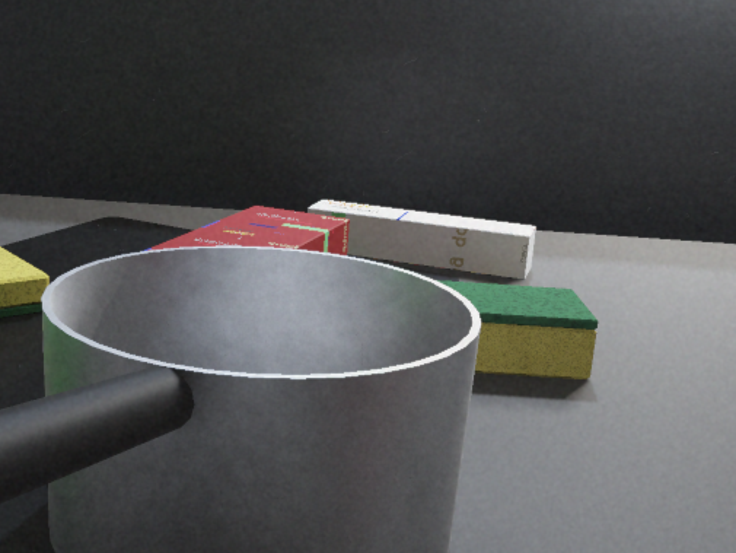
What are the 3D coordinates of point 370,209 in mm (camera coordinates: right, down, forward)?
(2, -57, 893)

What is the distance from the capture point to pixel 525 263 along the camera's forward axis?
84.4 centimetres

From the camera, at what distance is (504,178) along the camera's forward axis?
44.80 inches

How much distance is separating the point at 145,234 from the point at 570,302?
399mm

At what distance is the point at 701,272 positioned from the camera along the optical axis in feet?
3.017

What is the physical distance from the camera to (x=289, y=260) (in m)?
0.494

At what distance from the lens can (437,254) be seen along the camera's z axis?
0.861 meters

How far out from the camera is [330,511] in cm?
35.3

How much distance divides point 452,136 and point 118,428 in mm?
872

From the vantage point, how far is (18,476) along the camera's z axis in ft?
0.795

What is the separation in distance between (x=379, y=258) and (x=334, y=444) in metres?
0.535

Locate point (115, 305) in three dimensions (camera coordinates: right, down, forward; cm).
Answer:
(-11.1, 1.3, 46.0)

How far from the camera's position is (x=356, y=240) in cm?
87.7

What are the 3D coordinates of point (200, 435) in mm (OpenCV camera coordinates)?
(-54, 51, 339)

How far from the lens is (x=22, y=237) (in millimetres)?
857

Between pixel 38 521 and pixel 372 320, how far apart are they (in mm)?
170
